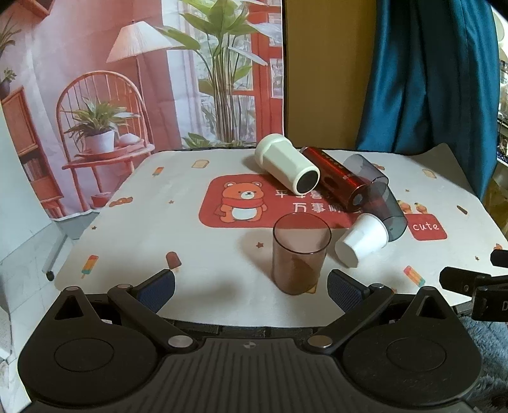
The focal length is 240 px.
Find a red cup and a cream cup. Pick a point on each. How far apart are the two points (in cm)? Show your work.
Red cup: at (337, 178), depth: about 43.2 cm
Cream cup: at (286, 167), depth: about 44.9 cm
Offset in the image plane: about 10.0 cm
Depth offset = 44.9 - 43.2 = 1.7 cm
Total distance = sqrt(offset in the image plane^2 + depth offset^2) = sqrt(10.0^2 + 1.7^2) = 10.1 cm
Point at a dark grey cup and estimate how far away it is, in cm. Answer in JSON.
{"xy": [386, 208], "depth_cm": 34.0}
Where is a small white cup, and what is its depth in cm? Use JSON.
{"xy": [362, 243], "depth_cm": 30.4}
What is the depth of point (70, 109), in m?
0.65
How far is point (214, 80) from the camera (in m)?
0.70
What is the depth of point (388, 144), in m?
0.62
